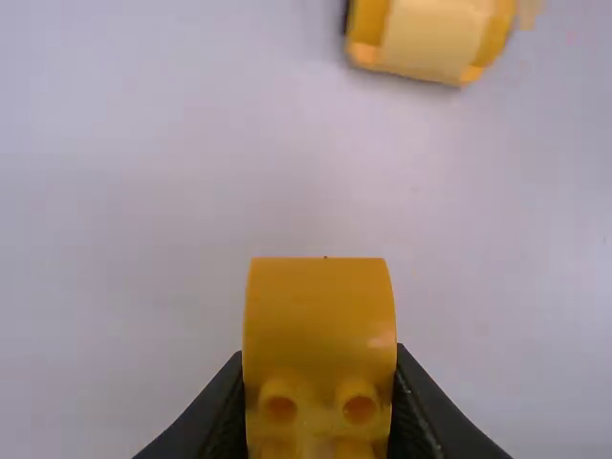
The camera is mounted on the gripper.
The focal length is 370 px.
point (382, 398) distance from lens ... 8 cm
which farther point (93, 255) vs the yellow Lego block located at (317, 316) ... Point (93, 255)
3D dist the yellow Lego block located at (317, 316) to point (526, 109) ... 15 cm
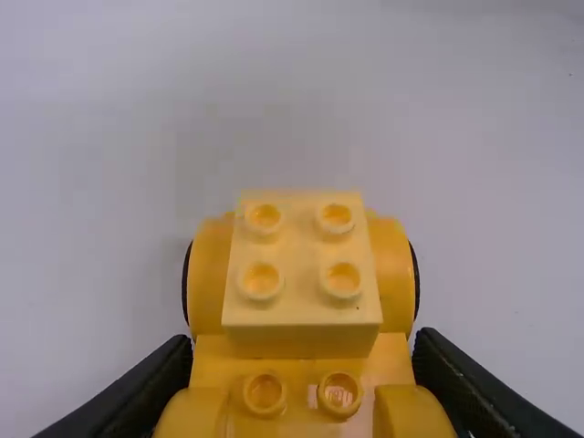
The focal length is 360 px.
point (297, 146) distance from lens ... 16 cm
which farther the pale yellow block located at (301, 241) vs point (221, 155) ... Point (221, 155)
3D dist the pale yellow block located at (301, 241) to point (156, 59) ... 19 cm
